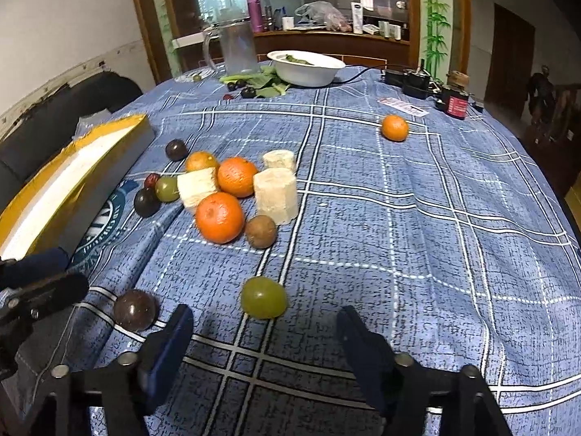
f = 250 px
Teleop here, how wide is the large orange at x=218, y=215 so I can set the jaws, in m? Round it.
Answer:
0.03m
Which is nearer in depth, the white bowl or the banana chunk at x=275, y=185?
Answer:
the banana chunk
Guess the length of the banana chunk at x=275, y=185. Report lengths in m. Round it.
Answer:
0.04m
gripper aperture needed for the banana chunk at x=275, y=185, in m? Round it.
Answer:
0.03m
